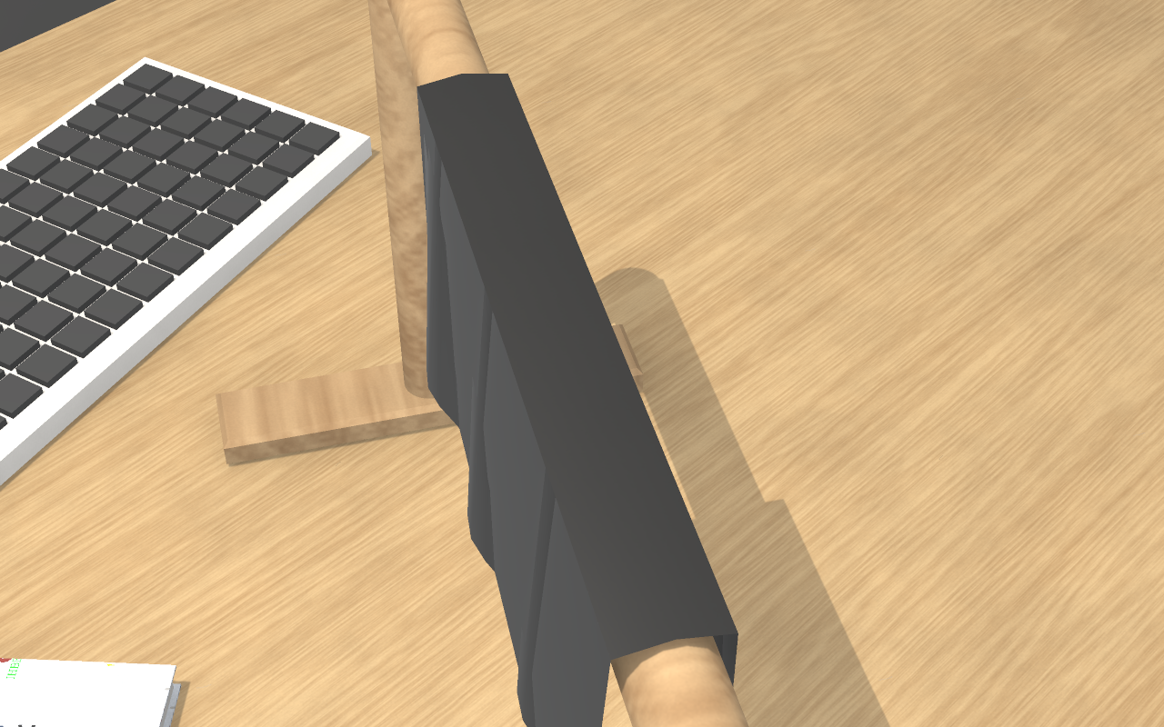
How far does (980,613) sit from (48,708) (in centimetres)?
30.9

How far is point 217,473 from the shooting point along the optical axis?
640 millimetres

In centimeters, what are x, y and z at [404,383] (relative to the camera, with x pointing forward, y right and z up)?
(65.8, -6.8, -0.7)

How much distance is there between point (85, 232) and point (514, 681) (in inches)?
11.16

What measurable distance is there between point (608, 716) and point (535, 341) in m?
0.23

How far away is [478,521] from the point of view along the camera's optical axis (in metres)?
0.43

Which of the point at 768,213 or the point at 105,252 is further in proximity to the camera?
the point at 768,213

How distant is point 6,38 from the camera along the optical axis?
110.8cm

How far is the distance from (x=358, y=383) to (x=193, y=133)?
18.1 centimetres

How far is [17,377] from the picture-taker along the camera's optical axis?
0.65 metres

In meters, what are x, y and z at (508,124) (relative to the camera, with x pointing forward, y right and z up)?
(0.429, -0.018, 0.059)

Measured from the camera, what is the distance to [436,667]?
0.57m

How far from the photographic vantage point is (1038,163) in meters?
0.78

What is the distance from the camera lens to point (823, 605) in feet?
1.95

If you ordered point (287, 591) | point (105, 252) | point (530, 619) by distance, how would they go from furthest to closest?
point (105, 252), point (287, 591), point (530, 619)

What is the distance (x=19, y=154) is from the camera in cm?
76.3

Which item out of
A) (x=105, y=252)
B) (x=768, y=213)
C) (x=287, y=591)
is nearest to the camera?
(x=287, y=591)

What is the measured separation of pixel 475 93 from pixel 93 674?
0.805 ft

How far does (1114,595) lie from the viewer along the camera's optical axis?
59.8cm

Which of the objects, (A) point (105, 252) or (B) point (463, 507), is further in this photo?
(A) point (105, 252)

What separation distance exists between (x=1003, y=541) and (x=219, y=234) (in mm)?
337

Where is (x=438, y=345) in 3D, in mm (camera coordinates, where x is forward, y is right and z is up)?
(461, -38, 5)

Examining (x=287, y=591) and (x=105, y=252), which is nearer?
(x=287, y=591)
